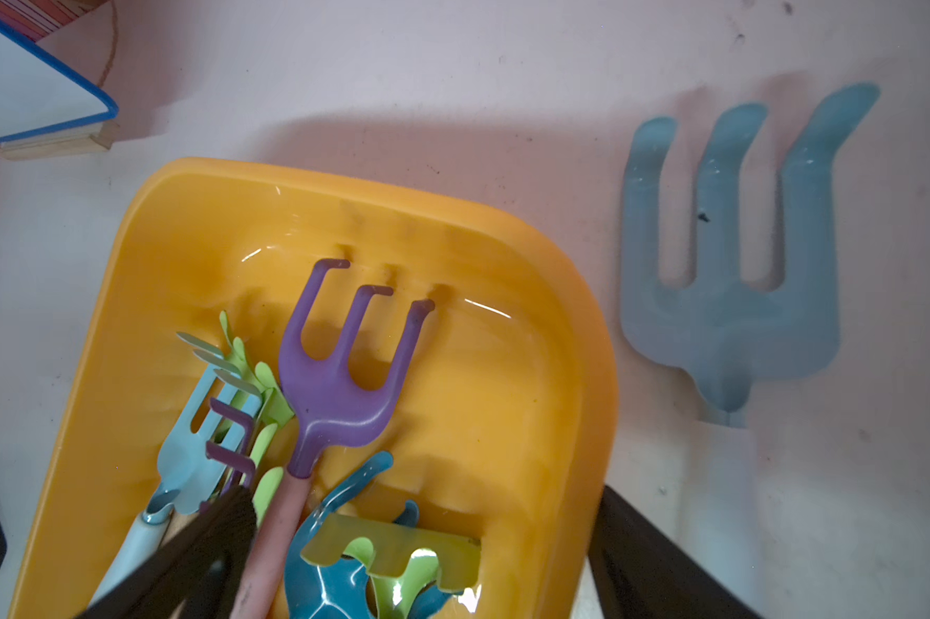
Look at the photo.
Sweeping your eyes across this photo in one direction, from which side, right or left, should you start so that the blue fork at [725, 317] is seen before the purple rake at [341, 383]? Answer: right
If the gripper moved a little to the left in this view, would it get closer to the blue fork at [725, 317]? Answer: no
